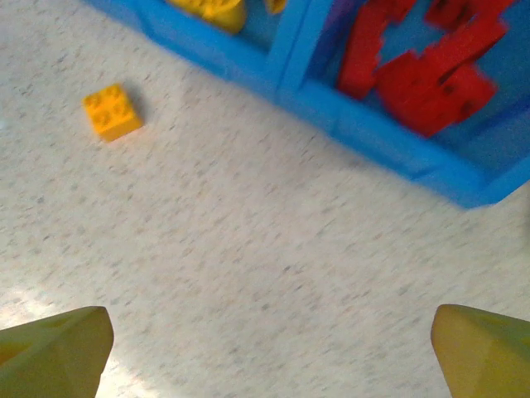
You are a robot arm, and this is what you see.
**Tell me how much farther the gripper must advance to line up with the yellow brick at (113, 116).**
17.4 cm

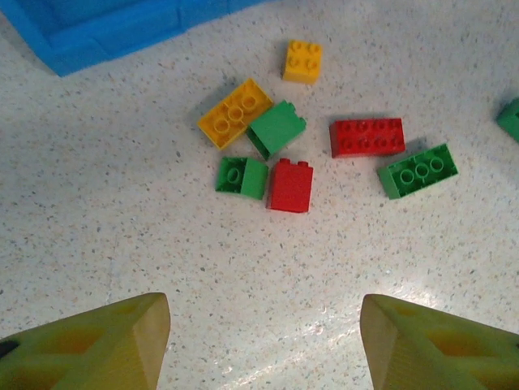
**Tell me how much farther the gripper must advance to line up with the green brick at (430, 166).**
20.2 cm

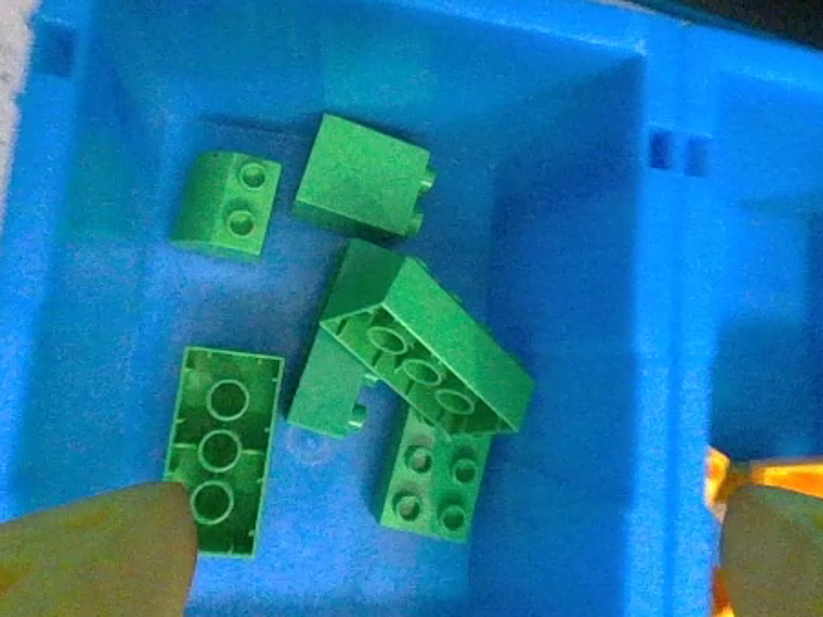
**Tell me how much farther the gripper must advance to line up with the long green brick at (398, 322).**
10.4 cm

